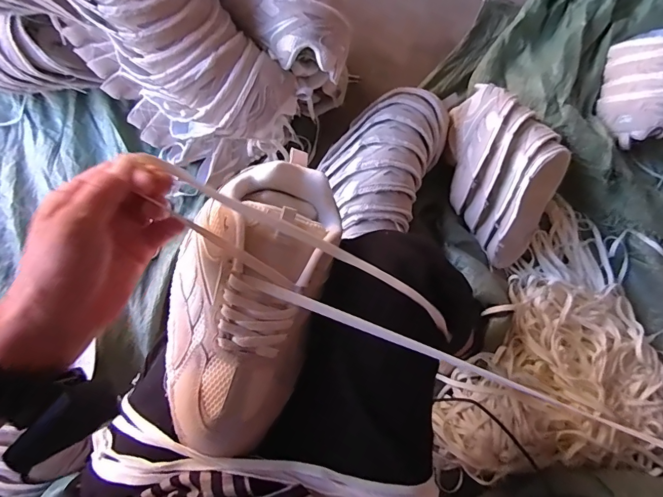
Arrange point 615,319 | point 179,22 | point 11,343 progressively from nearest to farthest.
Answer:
point 11,343, point 179,22, point 615,319

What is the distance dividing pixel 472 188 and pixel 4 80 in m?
0.891

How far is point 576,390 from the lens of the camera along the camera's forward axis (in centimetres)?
64.4

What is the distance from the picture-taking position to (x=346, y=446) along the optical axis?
12.92 inches

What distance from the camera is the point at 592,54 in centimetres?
81.6

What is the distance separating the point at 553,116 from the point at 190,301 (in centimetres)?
72.6

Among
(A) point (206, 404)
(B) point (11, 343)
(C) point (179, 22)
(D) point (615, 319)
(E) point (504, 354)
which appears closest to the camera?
(B) point (11, 343)

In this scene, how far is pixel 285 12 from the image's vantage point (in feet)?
1.895

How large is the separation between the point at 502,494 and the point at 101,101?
1.014 m

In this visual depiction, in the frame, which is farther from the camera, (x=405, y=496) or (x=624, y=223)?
(x=624, y=223)

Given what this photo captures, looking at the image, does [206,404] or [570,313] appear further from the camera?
[570,313]

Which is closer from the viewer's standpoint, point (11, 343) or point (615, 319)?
point (11, 343)

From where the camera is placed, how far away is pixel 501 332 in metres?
0.651

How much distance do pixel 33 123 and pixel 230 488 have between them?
874mm

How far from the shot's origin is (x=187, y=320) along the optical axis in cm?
33.6

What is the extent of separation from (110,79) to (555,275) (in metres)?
0.887

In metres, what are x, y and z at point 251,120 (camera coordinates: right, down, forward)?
(-0.119, -0.191, 0.602)

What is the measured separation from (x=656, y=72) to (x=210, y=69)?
0.759 m

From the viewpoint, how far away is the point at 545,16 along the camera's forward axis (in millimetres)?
843

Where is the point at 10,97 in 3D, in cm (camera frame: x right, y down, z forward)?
(-66.5, -31.3, 84.0)

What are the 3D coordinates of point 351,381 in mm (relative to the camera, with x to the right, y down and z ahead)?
(17, 111, 338)

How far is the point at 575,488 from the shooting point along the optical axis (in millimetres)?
538

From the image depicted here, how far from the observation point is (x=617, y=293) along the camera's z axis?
754 millimetres
